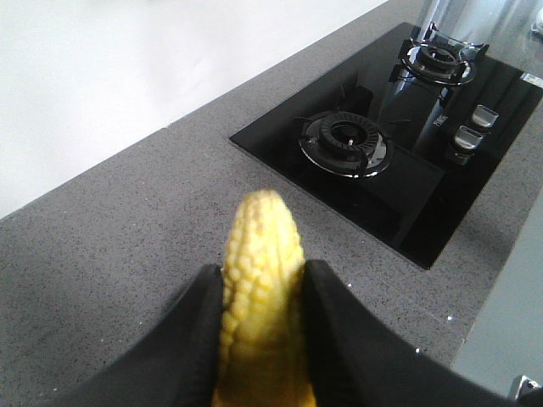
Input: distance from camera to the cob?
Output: 10.3 cm.
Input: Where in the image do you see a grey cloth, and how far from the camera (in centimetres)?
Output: I can't spot any grey cloth.
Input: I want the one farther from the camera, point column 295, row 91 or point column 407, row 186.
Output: Point column 295, row 91.
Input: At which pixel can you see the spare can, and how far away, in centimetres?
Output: I can't see the spare can here.
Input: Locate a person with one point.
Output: The camera can't see the person from here.
